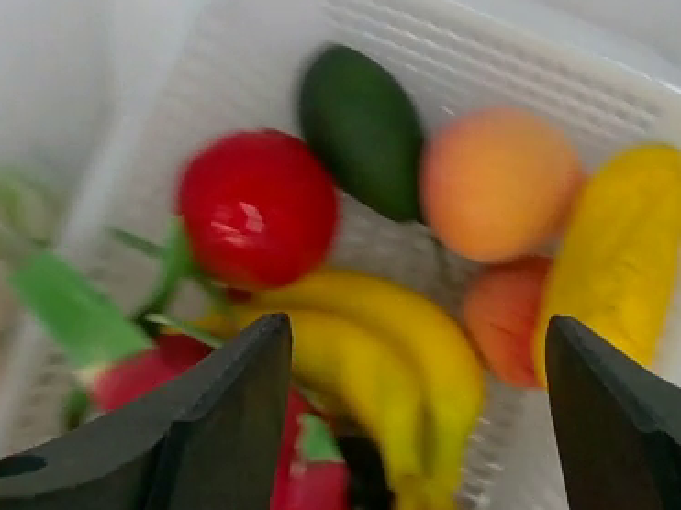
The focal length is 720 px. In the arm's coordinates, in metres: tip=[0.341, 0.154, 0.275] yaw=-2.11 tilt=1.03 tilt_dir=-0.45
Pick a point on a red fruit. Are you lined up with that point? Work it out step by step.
Red fruit: pixel (256, 200)
Where the gripper would land if it went straight down: (480, 345)
Offset right in the picture ≈ -0.092 m
Offset up in the picture ≈ 0.063 m
Picture right, in the arm's axes = (cos(yaw), sin(yaw)) = (cos(-2.11), sin(-2.11)) = (-0.513, -0.858)
Picture up, in the arm's axes = (-sin(yaw), cos(yaw)) = (0.858, -0.513)
Move = offset right × picture right + offset up × picture up = -0.092 × (-0.513, -0.858) + 0.063 × (0.858, -0.513) = (0.101, 0.047) m
Target = tip + move = (0.341, 0.154) + (0.101, 0.047) = (0.442, 0.201) m
Distance to move = √(0.101² + 0.047²) = 0.111 m
Lined up (within 0.02 m)? 0.111 ≥ 0.02, so no
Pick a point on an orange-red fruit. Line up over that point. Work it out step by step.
Orange-red fruit: pixel (500, 169)
Where the gripper would land if it went straight down: (480, 345)
Offset right in the picture ≈ 0.013 m
Offset up in the picture ≈ 0.076 m
Picture right, in the arm's axes = (cos(yaw), sin(yaw)) = (cos(-2.11), sin(-2.11)) = (-0.513, -0.858)
Picture up, in the arm's axes = (-sin(yaw), cos(yaw)) = (0.858, -0.513)
Move = offset right × picture right + offset up × picture up = 0.013 × (-0.513, -0.858) + 0.076 × (0.858, -0.513) = (0.059, -0.050) m
Target = tip + move = (0.341, 0.154) + (0.059, -0.050) = (0.400, 0.104) m
Distance to move = √(0.059² + (-0.050)²) = 0.077 m
Lined up before the move (within 0.02 m)? 0.077 ≥ 0.02, so no
